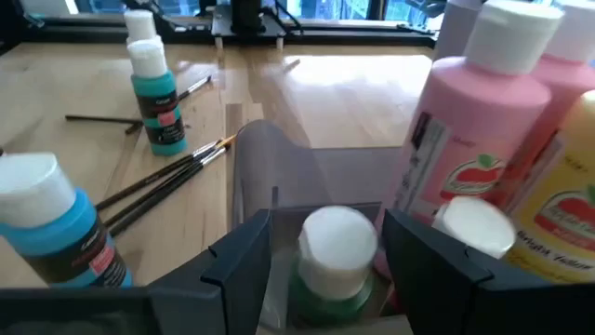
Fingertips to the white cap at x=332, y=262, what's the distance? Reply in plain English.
0.6 inches in a straight line.

